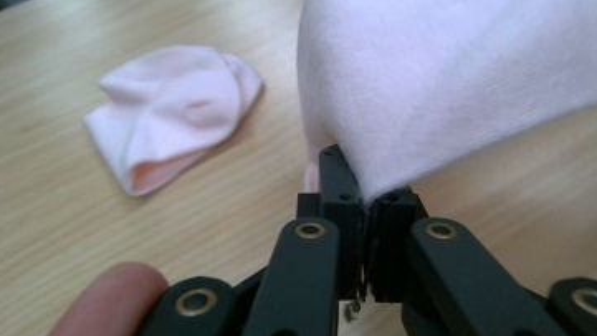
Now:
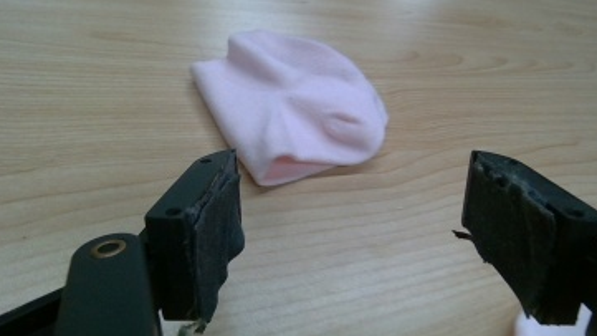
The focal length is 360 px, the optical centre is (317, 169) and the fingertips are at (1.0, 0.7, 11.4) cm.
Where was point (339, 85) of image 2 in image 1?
[198, 75]
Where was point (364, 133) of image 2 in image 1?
[218, 108]
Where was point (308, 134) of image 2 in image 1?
[177, 133]
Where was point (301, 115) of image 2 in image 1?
[169, 118]
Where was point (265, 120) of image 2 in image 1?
[129, 138]
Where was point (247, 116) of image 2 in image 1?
[119, 142]
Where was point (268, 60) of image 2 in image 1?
[131, 85]
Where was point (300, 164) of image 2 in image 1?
[172, 163]
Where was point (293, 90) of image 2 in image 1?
[158, 100]
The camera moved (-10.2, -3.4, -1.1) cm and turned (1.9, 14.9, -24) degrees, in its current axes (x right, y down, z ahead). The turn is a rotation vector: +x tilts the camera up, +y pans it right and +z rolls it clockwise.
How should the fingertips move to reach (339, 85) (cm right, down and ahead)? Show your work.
Match in image 1: (198, 75)
Lens distortion: small
Without the rotation = (198, 75) rotated by (-1.9, -14.9, 24) degrees = (141, 13)
Shift in x = 141 - 339 = -198 px
Pixels from centre = 141 - 317 = -176 px
Depth = (focal length · move right - pixels from centre · move ahead) / shift = (360 · (-10.2) - (-176) · (-1.1)) / (-198) = (-3672 - 193.6) / (-198) = -3865.6 / (-198) = 19.5 cm
Right of the camera = (x - centre x) · depth / focal length = (339 - 317) · 19.5 / 360 = 1.2 cm
Down from the camera = (y - centre y) · depth / focal length = (85 - 169) · 19.5 / 360 = -4.5 cm
Offset = (right, down, depth) - fingertips = (1.2, -4.5, 19.5) - (1.0, 0.7, 11.4) = (0.2, -5.2, 8.1) cm
Between the fingers? no
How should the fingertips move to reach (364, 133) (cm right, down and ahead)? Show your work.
Match in image 1: (218, 108)
Lens distortion: small
Without the rotation = (218, 108) rotated by (-1.9, -14.9, 24) degrees = (147, 56)
Shift in x = 147 - 364 = -217 px
Pixels from centre = 147 - 317 = -170 px
Depth = (focal length · move right - pixels from centre · move ahead) / shift = (360 · (-10.2) - (-170) · (-1.1)) / (-217) = (-3672 - 187) / (-217) = -3859 / (-217) = 17.8 cm
Right of the camera = (x - centre x) · depth / focal length = (364 - 317) · 17.8 / 360 = 2.3 cm
Down from the camera = (y - centre y) · depth / focal length = (133 - 169) · 17.8 / 360 = -1.8 cm
Offset = (right, down, depth) - fingertips = (2.3, -1.8, 17.8) - (1.0, 0.7, 11.4) = (1.3, -2.5, 6.4) cm
Between the fingers? no
